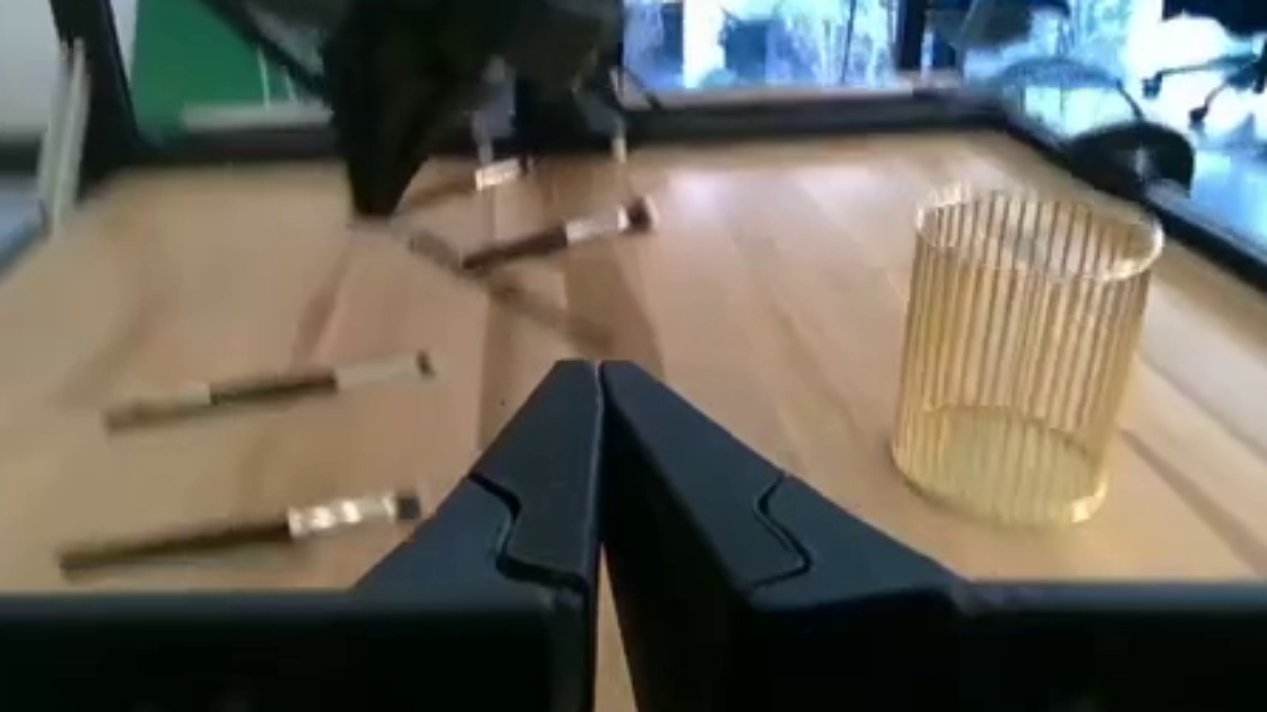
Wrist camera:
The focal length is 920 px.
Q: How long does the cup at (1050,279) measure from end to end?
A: 124 millimetres.
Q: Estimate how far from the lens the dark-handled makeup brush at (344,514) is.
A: 356 millimetres.
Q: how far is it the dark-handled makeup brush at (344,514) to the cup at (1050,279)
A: 265 millimetres.
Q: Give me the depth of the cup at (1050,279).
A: 301 millimetres.
